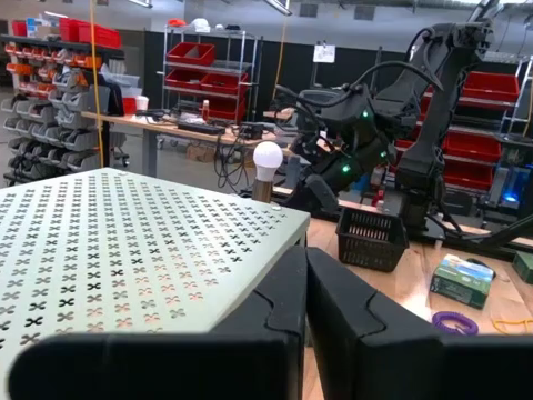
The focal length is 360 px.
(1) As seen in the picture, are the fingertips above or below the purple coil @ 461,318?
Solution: The fingertips appear above the purple coil @ 461,318 in the picture.
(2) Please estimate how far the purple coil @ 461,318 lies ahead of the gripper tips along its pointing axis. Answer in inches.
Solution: Something like 11.2 inches.
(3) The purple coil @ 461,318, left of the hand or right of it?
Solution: Should be right.
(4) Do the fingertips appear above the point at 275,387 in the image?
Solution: Yes.
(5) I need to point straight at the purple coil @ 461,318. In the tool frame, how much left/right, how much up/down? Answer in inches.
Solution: You'd move 9.1 inches right and 9.4 inches down.
